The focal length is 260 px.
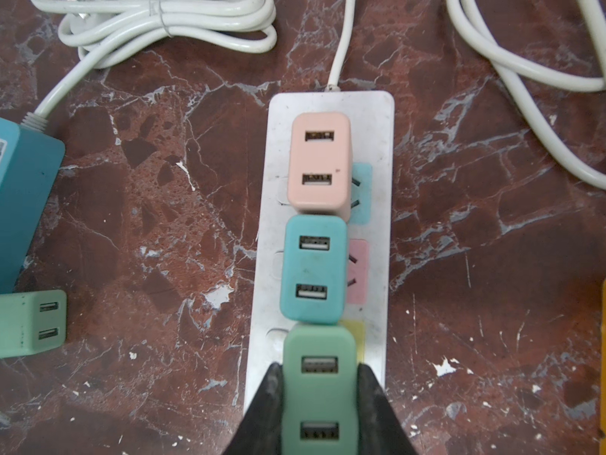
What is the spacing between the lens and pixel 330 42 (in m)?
0.195

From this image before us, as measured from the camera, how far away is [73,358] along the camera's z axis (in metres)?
0.207

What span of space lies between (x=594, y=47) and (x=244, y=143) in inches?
9.60

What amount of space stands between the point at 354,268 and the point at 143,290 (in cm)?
16.2

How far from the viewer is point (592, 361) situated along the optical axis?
0.141 metres

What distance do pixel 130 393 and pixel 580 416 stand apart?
0.292 m

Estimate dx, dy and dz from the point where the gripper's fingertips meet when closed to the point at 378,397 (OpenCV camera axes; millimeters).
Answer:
(18, -5, -20)

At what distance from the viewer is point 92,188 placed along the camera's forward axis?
222 mm

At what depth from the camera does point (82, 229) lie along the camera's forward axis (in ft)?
0.718

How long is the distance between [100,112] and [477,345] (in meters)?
0.332

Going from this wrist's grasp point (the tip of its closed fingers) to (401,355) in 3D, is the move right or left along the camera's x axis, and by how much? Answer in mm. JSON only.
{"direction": "right", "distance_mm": 60}

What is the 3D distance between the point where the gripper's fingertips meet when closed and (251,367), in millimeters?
70

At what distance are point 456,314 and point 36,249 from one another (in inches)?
12.91

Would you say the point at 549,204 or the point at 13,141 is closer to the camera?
the point at 549,204

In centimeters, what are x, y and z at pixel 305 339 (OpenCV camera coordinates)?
(0.1, 3.7, 9.0)

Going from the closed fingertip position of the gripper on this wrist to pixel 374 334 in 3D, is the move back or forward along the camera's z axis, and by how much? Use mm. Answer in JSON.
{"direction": "forward", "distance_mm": 44}

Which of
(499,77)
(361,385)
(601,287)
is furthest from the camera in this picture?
(499,77)

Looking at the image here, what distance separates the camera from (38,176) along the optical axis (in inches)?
8.58

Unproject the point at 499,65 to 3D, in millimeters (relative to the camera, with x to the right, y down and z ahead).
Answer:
(129, -100, 162)

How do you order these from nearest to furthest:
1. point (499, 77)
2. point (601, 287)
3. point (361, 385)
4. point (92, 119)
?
point (361, 385), point (601, 287), point (499, 77), point (92, 119)

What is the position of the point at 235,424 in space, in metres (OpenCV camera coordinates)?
(-0.045, 0.126, 0.177)

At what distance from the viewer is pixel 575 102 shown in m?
0.157

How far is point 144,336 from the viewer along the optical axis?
198 mm

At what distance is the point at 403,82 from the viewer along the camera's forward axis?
181 mm

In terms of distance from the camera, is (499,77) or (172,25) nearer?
(499,77)

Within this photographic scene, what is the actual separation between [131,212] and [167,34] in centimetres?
13.1

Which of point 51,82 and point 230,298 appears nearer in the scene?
point 230,298
